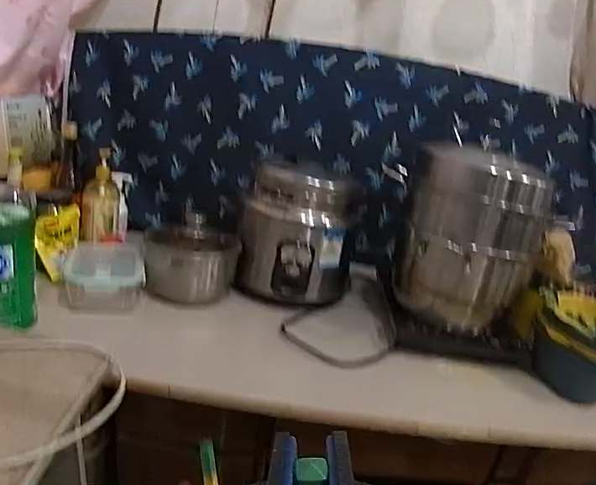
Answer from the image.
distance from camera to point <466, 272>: 86.5 centimeters
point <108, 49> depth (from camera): 113.4 centimeters
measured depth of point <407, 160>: 118.1 centimeters
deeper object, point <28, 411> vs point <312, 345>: Point <312, 345>
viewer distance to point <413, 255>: 92.4 centimeters
